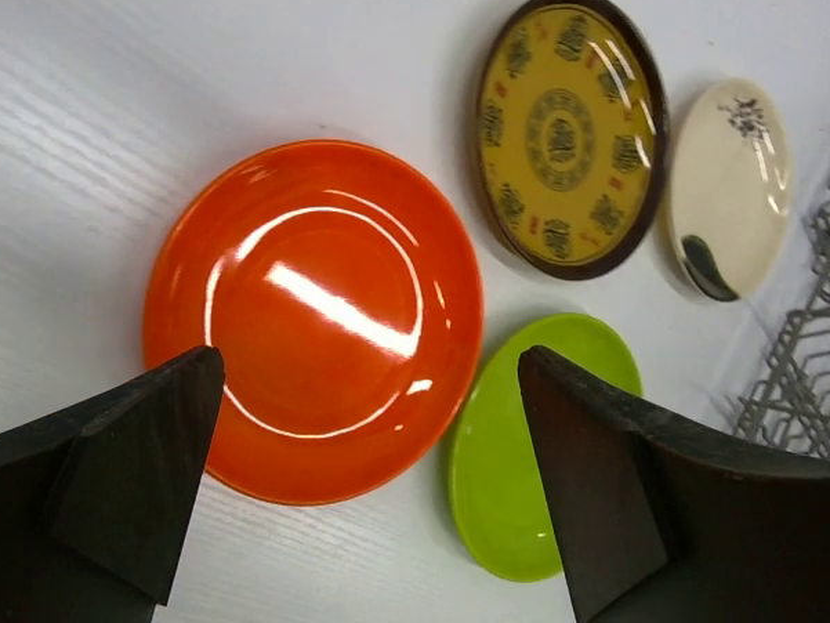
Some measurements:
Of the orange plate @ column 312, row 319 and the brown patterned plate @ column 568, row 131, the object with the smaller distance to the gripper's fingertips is the orange plate.
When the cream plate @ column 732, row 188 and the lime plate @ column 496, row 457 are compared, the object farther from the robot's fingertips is the cream plate.
